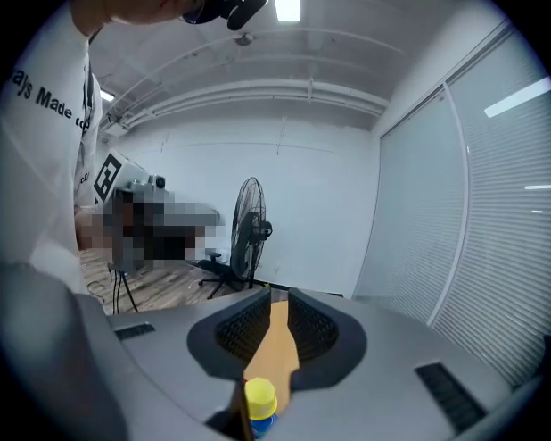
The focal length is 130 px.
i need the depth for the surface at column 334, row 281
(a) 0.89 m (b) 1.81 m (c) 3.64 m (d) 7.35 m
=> (b) 1.81 m
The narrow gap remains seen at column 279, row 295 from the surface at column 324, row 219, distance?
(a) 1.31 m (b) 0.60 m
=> (a) 1.31 m
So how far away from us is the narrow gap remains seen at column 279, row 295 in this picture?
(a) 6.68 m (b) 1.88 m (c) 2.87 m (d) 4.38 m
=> (b) 1.88 m
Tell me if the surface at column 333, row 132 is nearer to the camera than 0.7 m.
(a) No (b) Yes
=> (a) No
